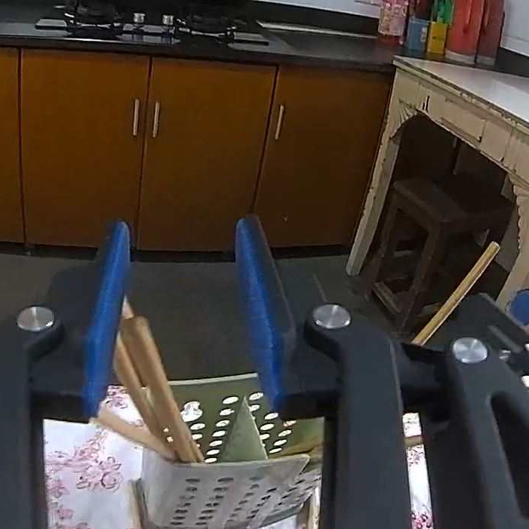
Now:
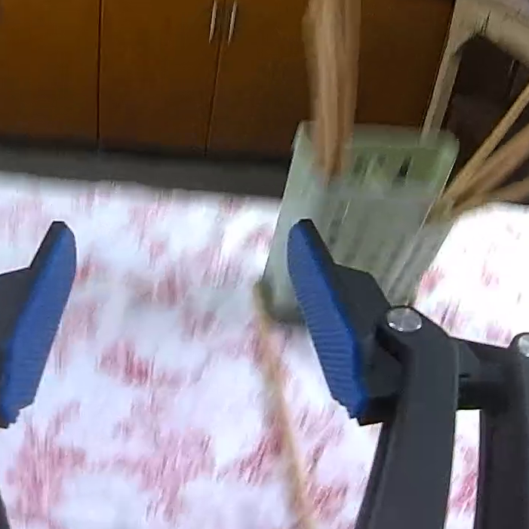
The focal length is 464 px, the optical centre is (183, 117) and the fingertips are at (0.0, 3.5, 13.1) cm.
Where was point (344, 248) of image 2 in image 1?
[198, 514]
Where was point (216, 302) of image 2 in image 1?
[91, 509]
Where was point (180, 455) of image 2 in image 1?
out of view
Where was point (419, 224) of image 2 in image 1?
[291, 479]
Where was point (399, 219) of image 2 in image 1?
[266, 476]
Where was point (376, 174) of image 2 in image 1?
[241, 431]
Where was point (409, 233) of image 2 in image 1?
[280, 485]
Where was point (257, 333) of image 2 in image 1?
out of view
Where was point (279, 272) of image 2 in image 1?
[151, 484]
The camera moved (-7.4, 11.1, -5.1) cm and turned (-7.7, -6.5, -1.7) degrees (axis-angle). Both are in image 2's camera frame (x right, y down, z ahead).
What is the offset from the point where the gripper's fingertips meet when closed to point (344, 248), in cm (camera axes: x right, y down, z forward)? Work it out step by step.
Same point in image 1: (198, 514)
Lens distortion: too large to triangulate
Depth by eye ≈ 28.4 cm
Right of the camera ≈ 10.6 cm
Down from the camera ≈ 8.6 cm
From the fingertips = (right, down, depth) - fingertips = (10.6, 8.6, 28.4) - (0.0, 3.5, 13.1) = (10.6, 5.1, 15.3) cm
Between the fingers? no
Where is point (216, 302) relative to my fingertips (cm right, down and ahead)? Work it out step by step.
Same point in image 1: (91, 509)
Lens distortion: too large to triangulate
Depth by eye ≈ 34.7 cm
Right of the camera ≈ 2.6 cm
Down from the camera ≈ 14.7 cm
From the fingertips = (right, down, depth) - fingertips = (2.6, 14.7, 34.7) - (0.0, 3.5, 13.1) = (2.6, 11.2, 21.6) cm
Between the fingers? no
